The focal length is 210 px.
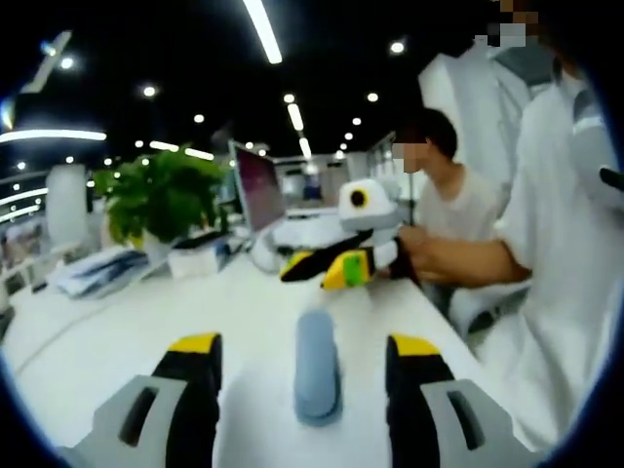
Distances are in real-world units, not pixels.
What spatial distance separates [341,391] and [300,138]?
5982mm

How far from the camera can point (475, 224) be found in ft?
1.30

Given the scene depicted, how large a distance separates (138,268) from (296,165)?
5.66 meters

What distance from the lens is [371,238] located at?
0.24 m

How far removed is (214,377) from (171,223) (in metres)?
0.33

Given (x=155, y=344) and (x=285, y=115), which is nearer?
(x=155, y=344)

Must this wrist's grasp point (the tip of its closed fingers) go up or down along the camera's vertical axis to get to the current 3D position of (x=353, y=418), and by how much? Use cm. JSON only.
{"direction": "down", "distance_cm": 5.7}

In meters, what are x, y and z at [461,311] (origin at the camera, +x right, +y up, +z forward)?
(0.292, -0.138, 0.316)

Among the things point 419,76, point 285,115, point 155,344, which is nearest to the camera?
point 155,344

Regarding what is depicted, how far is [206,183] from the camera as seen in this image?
387 mm

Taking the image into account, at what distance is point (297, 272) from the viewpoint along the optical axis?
199mm

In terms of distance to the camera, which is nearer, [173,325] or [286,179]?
[173,325]

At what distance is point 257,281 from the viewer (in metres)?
0.31

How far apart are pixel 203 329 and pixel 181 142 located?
18.205ft

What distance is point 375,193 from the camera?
0.788 ft

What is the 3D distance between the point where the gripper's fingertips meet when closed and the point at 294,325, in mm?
83

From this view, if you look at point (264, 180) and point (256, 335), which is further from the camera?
point (264, 180)

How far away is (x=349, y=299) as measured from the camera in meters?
0.24

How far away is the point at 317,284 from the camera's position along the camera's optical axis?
290 mm

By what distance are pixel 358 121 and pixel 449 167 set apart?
490.5cm

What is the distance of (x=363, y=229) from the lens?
0.853ft

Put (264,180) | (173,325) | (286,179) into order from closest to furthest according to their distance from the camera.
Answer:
(173,325), (264,180), (286,179)

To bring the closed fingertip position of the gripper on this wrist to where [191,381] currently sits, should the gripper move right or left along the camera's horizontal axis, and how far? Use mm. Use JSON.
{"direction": "left", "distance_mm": 45}

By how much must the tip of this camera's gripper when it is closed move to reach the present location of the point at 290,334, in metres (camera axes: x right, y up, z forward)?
(-0.019, -0.039, 0.059)

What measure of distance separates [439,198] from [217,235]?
56.1cm

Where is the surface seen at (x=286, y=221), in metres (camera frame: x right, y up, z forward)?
(-0.102, 0.073, 0.779)

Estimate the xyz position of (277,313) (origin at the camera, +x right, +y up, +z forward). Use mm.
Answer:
(-40, -81, 222)
